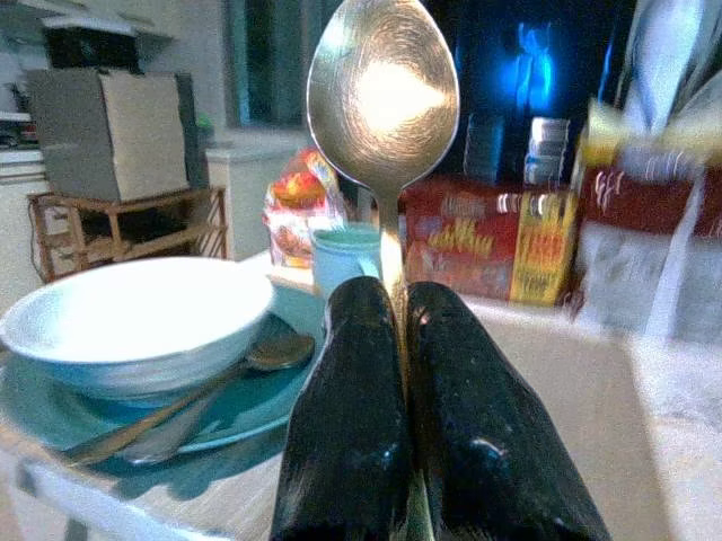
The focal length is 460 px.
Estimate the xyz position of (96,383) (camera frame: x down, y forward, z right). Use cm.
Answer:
(6.4, 24.6, -14.3)

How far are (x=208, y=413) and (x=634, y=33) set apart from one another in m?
0.616

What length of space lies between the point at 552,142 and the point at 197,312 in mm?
504

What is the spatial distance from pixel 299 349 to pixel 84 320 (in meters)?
0.153

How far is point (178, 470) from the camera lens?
24.0 centimetres

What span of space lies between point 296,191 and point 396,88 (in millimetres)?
456

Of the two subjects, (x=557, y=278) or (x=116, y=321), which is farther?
(x=557, y=278)

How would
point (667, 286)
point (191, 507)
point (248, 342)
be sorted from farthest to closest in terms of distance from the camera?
1. point (667, 286)
2. point (248, 342)
3. point (191, 507)

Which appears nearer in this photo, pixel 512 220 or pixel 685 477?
pixel 685 477

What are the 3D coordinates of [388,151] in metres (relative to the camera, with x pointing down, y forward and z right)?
(-0.030, 0.121, 0.007)

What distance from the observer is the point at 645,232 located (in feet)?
1.322

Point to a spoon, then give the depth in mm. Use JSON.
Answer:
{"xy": [192, 397], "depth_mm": 260}

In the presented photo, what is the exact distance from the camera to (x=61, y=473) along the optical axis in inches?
9.74

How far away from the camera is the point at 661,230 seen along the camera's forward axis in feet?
1.306

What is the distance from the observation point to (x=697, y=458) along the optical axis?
280mm

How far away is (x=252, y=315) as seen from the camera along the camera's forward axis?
0.283m

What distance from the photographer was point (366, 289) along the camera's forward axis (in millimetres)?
89

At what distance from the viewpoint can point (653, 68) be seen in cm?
53.9
